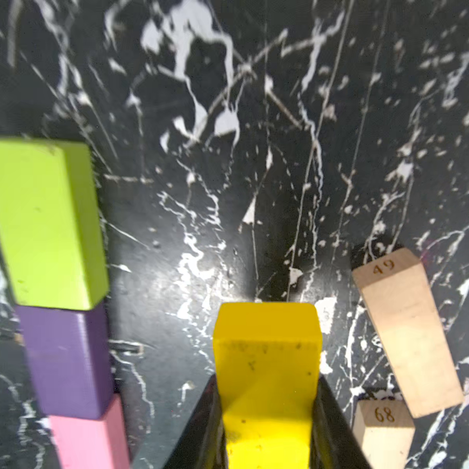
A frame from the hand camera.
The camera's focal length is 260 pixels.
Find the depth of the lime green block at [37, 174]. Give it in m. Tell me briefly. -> The lime green block at [37, 174] sits 0.089 meters from the camera.
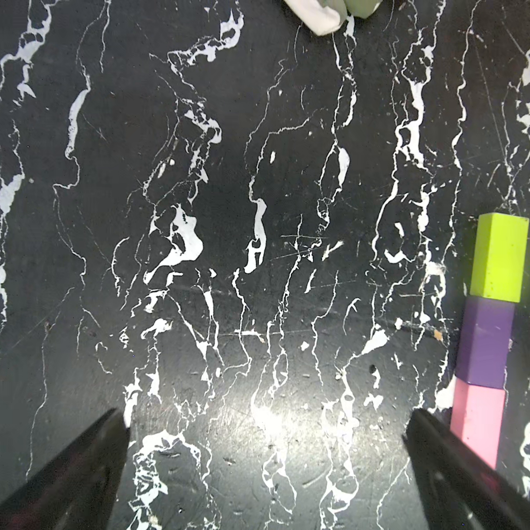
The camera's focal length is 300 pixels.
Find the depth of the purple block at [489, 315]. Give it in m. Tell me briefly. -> The purple block at [489, 315] sits 0.219 meters from the camera.
